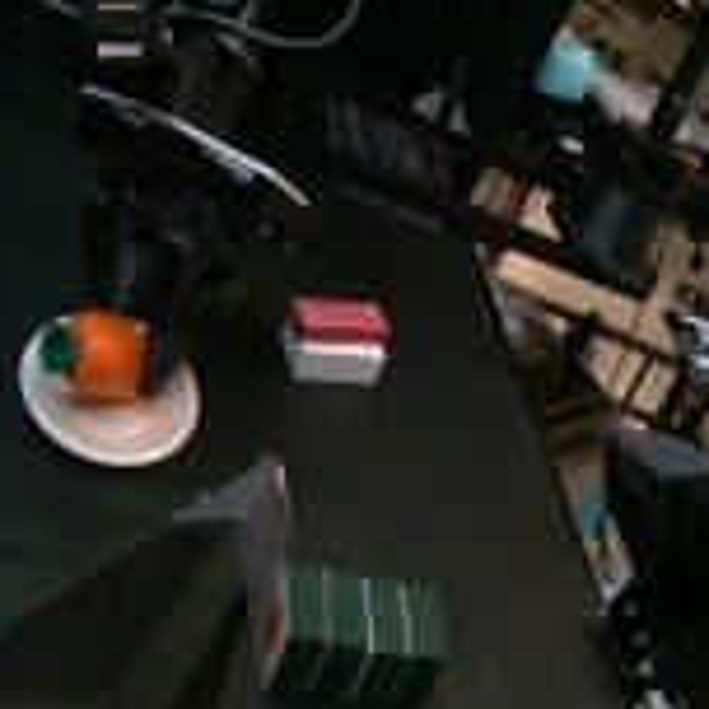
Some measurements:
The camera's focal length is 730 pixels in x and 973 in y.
the surface at [310, 674] camera depth: 36.6 centimetres
depth at the surface at [254, 380]: 51.0 centimetres
the surface at [529, 44]/the dark green block at [356, 632] farther from lens: The surface at [529, 44]
the surface at [268, 440] observed depth: 48.1 centimetres
farther object (the surface at [580, 104] | the surface at [599, 249]): The surface at [580, 104]
